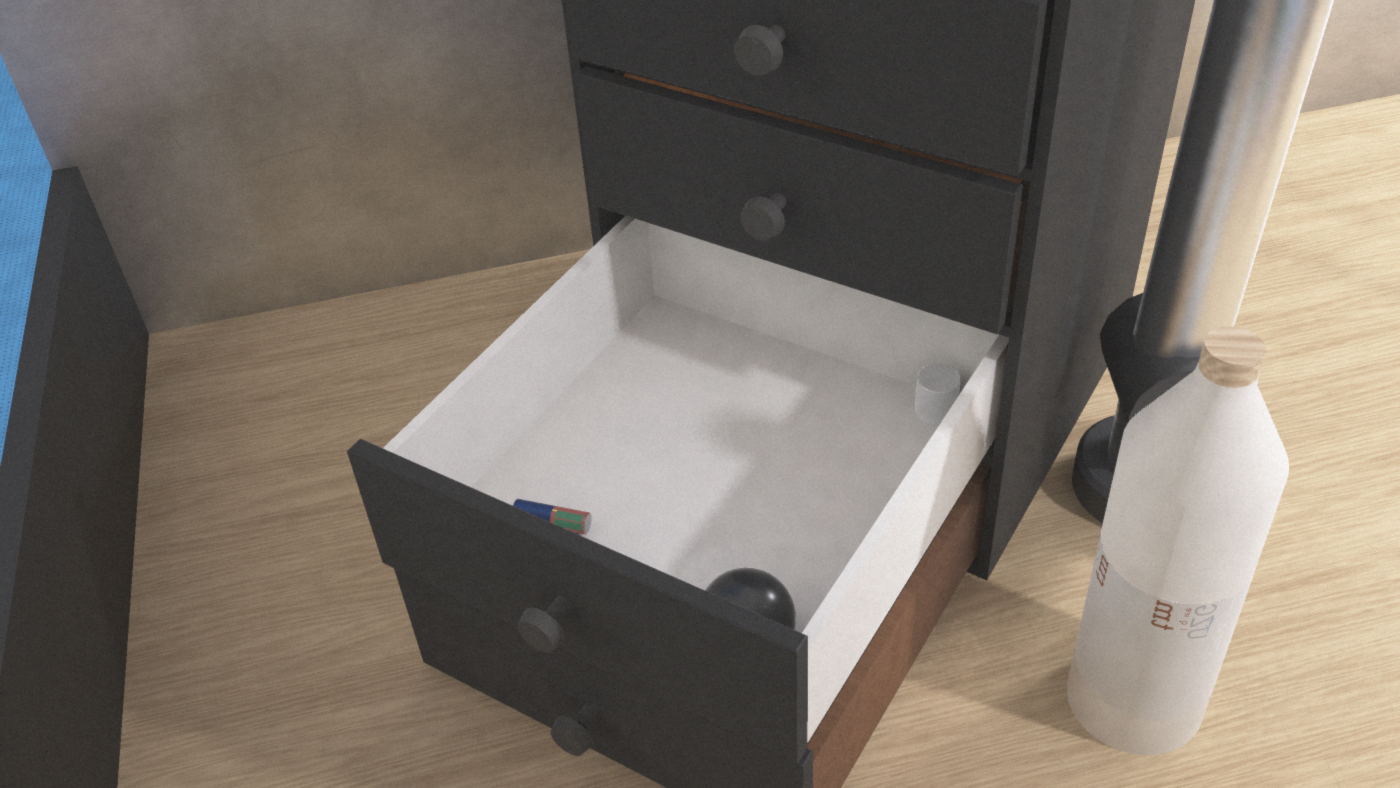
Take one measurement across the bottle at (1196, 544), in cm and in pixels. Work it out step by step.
Physical size ≈ 8.5 cm
Endpoints: (1105, 512), (1256, 565)
Size in the image = √((1256 − 1105)² + (565 − 512)²) = 160 px
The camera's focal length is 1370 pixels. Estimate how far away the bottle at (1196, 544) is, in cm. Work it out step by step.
Depth = focal length × physical size / size in the image = 1370 × 8.5 / 160 = 72.8 cm
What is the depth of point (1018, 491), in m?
0.984
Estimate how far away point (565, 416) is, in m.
0.957
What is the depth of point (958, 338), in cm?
91.3
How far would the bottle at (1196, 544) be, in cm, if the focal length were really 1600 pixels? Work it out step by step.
Depth = focal length × physical size / size in the image = 1600 × 8.5 / 160 = 85.0 cm
